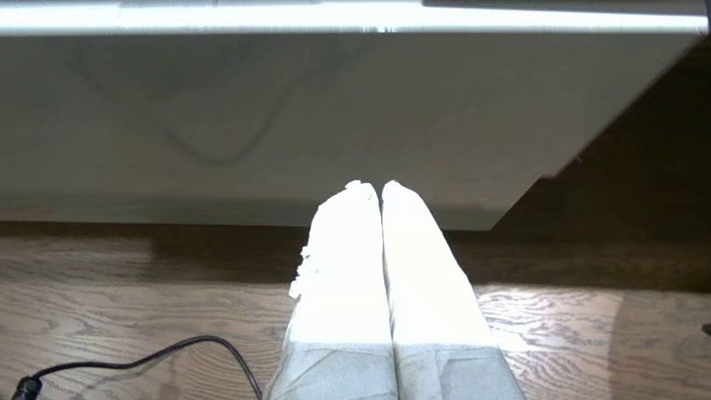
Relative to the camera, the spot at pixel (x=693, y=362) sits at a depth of 84.4 cm.
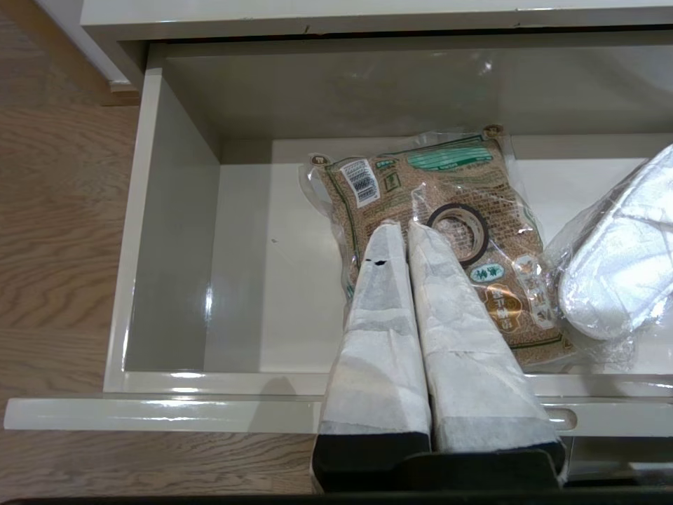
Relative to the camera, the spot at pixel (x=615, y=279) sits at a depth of 42.8 cm.
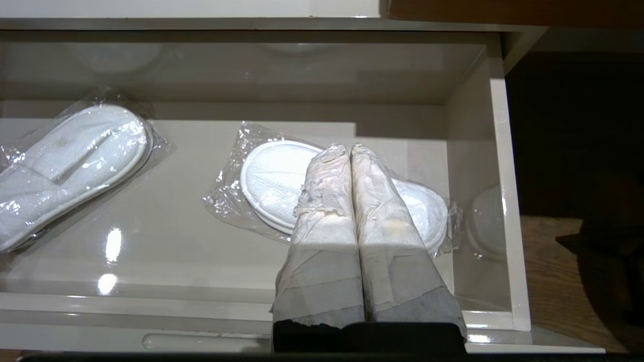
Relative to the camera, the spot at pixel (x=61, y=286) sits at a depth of 45.7 cm.
